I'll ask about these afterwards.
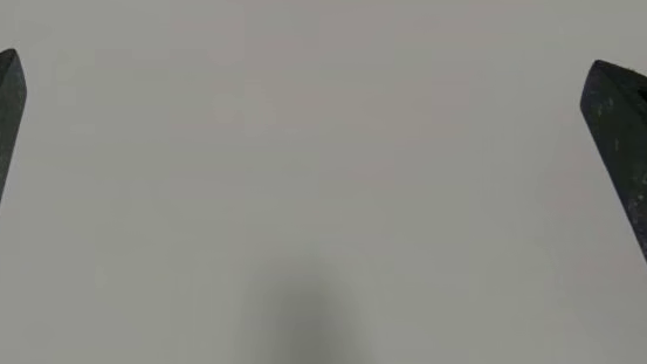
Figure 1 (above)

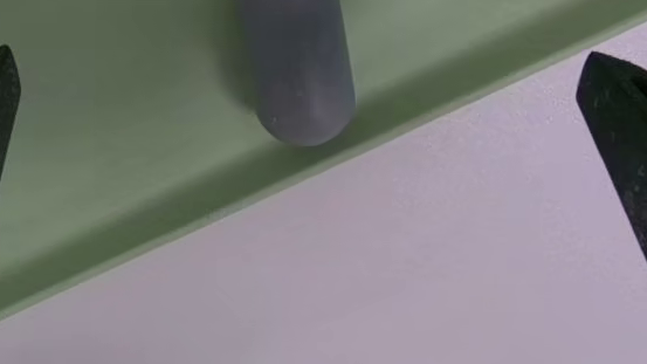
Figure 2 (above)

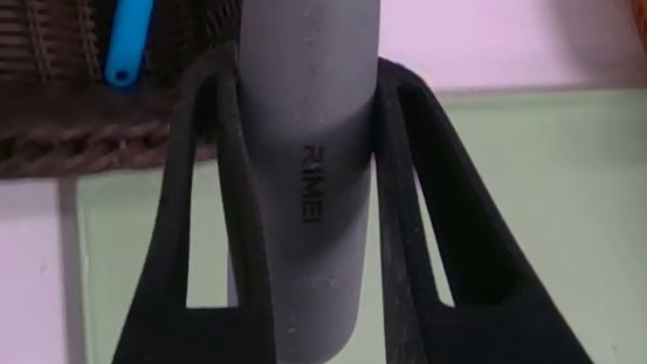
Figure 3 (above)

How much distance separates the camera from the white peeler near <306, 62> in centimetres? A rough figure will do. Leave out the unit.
9
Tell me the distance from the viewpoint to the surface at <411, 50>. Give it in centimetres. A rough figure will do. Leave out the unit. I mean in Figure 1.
27
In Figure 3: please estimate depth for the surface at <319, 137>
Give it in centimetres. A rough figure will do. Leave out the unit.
9
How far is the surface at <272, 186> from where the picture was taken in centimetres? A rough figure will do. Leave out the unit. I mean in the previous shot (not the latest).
20
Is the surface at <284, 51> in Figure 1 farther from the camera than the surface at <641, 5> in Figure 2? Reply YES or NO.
YES
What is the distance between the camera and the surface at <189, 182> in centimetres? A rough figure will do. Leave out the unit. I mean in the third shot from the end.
23
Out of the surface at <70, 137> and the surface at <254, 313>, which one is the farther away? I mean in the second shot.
surface at <254, 313>
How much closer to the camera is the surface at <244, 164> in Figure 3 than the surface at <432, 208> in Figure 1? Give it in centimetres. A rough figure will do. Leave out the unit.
15
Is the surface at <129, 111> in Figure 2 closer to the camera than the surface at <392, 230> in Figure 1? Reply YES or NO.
YES
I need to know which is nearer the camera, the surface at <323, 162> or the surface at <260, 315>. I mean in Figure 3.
surface at <260, 315>
